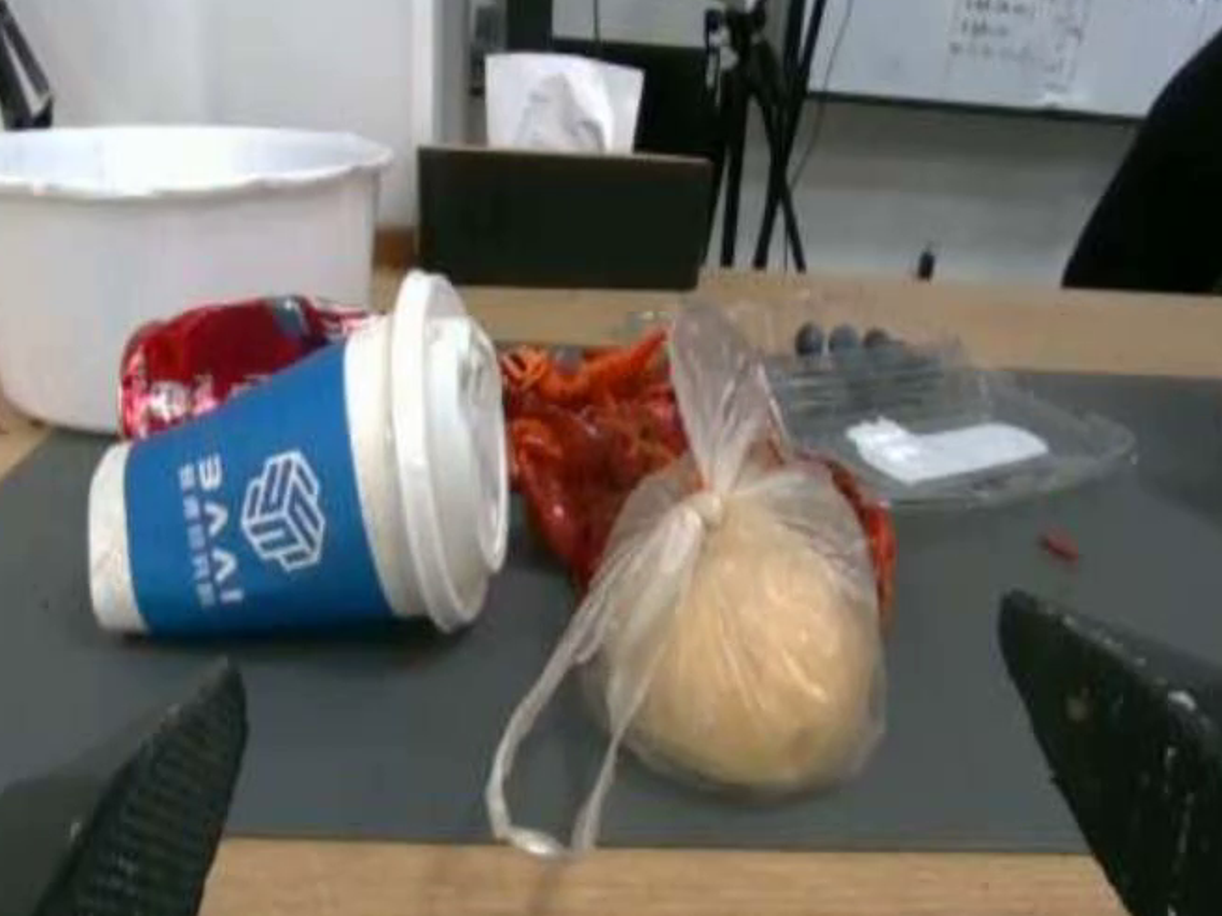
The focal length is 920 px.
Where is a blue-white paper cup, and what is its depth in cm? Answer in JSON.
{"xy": [338, 497], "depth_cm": 27.2}
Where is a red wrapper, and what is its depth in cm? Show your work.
Location: (196, 357)
Edges: (121, 393), (317, 302)
Size in the image = √((317 - 121)² + (393 - 302)²) = 216 px
Real size ≈ 7.9 cm
Distance from the camera = focal length · real size / size in the image = 920 · 7.9 / 216 = 33.6 cm
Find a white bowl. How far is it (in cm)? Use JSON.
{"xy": [101, 230], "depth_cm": 38.0}
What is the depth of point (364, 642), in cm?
30.6
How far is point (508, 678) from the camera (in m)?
0.296
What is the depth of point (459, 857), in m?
0.234
